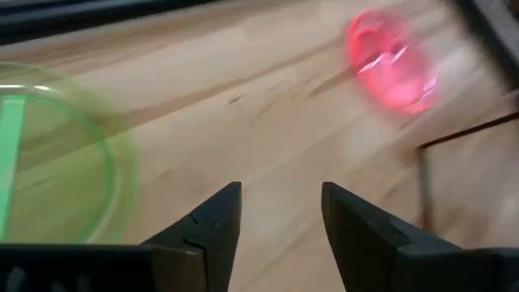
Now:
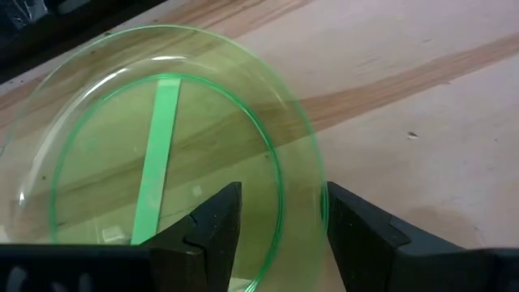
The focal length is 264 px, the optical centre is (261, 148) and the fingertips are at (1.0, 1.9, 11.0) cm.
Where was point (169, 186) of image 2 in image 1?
[22, 168]
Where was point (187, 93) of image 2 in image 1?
[31, 108]
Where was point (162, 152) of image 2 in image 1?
[12, 146]
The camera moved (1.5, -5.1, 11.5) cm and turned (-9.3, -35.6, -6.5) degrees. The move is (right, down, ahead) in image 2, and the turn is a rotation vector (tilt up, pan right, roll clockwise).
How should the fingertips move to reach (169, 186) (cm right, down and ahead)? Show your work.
Match in image 1: (22, 168)
Lens distortion: small
With the camera's turn undone = (22, 168) rotated by (9.3, 35.6, 6.5) degrees = (232, 112)
Shift in y = 112 − 186 = -74 px
Pixels from centre = 112 − 148 = -36 px
Depth = (focal length × move down − pixels from centre × move ahead) / shift = (264 × (-5.1) − (-36) × 11.5) / (-74) = (-1346.4 − (-414)) / (-74) = -932.4 / (-74) = 12.6 cm
Right of the camera = (x − centre x) × depth / focal length = (169 − 261) × 12.6 / 264 = -4.4 cm
Down from the camera = (y − centre y) × depth / focal length = (186 − 148) × 12.6 / 264 = 1.8 cm
Offset = (right, down, depth) − fingertips = (-4.4, 1.8, 12.6) − (1.0, 1.9, 11.0) = (-5.4, -0.1, 1.6) cm
Would closing now pinch that exact spot? no
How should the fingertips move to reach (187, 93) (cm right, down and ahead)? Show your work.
Match in image 1: (31, 108)
Lens distortion: small
With the camera's turn undone = (31, 108) rotated by (9.3, 35.6, 6.5) degrees = (239, 65)
Shift in x = 239 − 187 = 52 px
Pixels from centre = 239 − 261 = -22 px
Depth = (focal length × move right − pixels from centre × move ahead) / shift = (264 × 1.5 − (-22) × 11.5) / 52 = (396 − (-253)) / 52 = 649 / 52 = 12.5 cm
Right of the camera = (x − centre x) × depth / focal length = (187 − 261) × 12.5 / 264 = -3.5 cm
Down from the camera = (y − centre y) × depth / focal length = (93 − 148) × 12.5 / 264 = -2.6 cm
Offset = (right, down, depth) − fingertips = (-3.5, -2.6, 12.5) − (1.0, 1.9, 11.0) = (-4.5, -4.5, 1.5) cm
Would closing now pinch that exact spot? no
